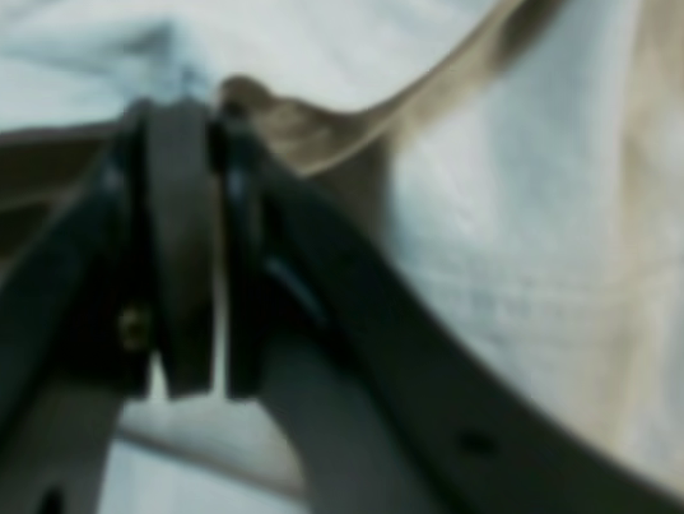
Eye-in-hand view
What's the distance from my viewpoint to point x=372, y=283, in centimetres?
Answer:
Around 8.2 cm.
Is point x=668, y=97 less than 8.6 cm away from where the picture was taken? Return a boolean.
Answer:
False
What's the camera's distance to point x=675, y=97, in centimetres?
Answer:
Around 15.3 cm.
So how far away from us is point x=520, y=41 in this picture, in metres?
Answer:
0.135 m or so.
